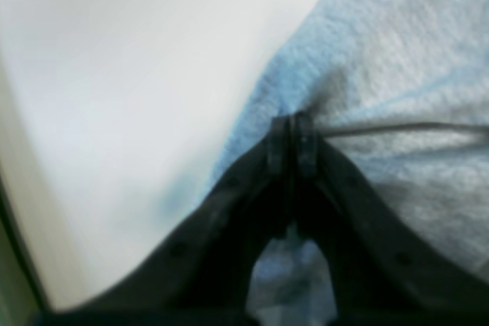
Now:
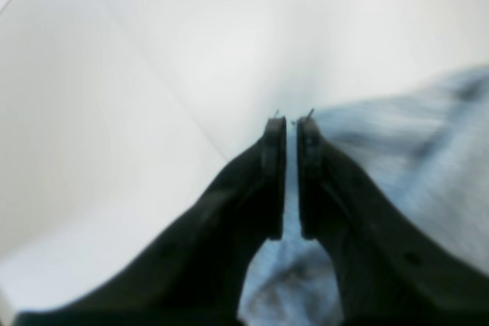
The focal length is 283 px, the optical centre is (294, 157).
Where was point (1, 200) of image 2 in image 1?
out of view
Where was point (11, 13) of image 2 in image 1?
out of view
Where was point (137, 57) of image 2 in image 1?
out of view
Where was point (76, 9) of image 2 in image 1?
out of view
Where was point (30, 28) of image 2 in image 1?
out of view
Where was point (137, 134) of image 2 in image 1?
out of view
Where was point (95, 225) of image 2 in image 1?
out of view
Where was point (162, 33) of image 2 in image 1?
out of view
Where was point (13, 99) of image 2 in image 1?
out of view
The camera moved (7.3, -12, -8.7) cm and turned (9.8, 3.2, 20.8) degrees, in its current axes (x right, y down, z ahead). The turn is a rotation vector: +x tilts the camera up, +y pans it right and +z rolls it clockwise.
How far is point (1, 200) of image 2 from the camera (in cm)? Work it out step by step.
Match in image 1: out of view, so can't triangulate
Depth ≈ 25.0 cm
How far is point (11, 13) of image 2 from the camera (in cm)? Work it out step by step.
Match in image 1: out of view, so can't triangulate
Depth ≈ 24.1 cm
